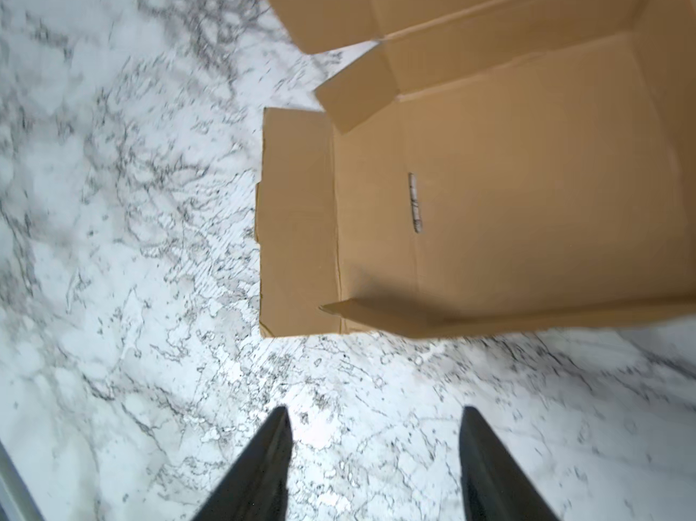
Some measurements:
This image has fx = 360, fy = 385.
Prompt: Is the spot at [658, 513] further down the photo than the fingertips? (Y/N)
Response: Y

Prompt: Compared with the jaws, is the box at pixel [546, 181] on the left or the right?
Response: Right

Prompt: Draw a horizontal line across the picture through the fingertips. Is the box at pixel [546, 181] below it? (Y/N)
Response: N

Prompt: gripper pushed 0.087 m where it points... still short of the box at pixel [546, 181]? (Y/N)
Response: Y

